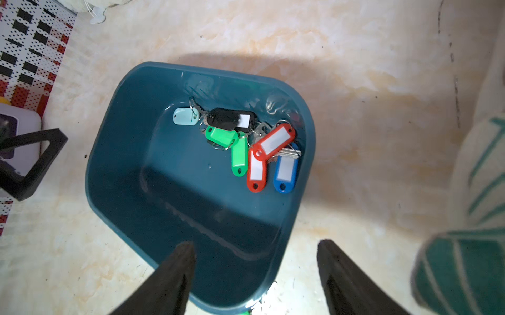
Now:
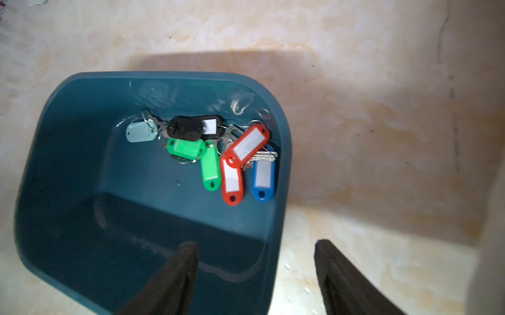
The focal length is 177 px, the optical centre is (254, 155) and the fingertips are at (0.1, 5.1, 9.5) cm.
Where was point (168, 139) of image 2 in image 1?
[207, 126]
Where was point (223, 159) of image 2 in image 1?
[251, 151]
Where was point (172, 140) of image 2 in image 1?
[210, 127]
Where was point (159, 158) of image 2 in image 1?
[197, 141]
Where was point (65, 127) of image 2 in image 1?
[128, 105]
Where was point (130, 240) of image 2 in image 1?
[164, 206]
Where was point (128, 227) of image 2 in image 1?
[164, 194]
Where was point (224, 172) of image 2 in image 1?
[251, 162]
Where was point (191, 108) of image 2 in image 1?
[230, 102]
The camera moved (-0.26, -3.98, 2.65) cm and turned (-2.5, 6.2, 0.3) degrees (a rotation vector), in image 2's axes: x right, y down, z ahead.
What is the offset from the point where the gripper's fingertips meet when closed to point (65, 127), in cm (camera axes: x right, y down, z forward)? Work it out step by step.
Match in image 1: (128, 105)
Lens distortion: small, but non-square pixels can throw off triangulation
Depth ≈ 18.5 cm
Right of the camera ≈ -19.8 cm
Down from the camera ≈ -2.7 cm
Offset = (right, down, depth) - fingertips = (-19.8, -2.7, 18.5) - (0.1, 5.1, 9.5) = (-19.9, -7.8, 9.0) cm
Between the fingers? no
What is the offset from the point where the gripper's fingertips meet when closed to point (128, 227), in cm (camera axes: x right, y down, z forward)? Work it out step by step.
Match in image 1: (164, 194)
Lens distortion: small
Without the rotation = (164, 194) rotated by (2.5, -6.2, -0.3) degrees = (140, 189)
Shift in y = 189 - 227 = -38 px
Pixels from centre = 189 - 155 = 34 px
Depth = (focal length × move down - pixels from centre × move ahead) / shift = (177 × (-3.98) - 34 × 2.65) / (-38) = (-704.46 - 90.1) / (-38) = -794.56 / (-38) = 20.9 cm
Right of the camera ≈ -14.9 cm
Down from the camera ≈ 8.0 cm
Offset = (right, down, depth) - fingertips = (-14.9, 8.0, 20.9) - (0.1, 5.1, 9.5) = (-15.0, 2.9, 11.4) cm
Between the fingers? no
